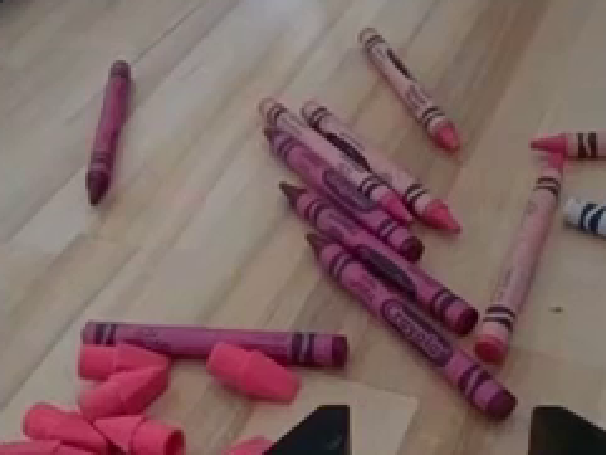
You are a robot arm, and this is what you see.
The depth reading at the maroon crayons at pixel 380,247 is twenty-five centimetres.
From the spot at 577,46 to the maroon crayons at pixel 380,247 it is fifteen centimetres.
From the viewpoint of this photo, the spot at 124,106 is thirty-five centimetres away.
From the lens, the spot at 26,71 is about thirty-nine centimetres away.
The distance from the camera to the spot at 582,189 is twenty-seven centimetres.
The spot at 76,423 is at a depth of twenty-two centimetres.
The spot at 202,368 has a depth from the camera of twenty-four centimetres.
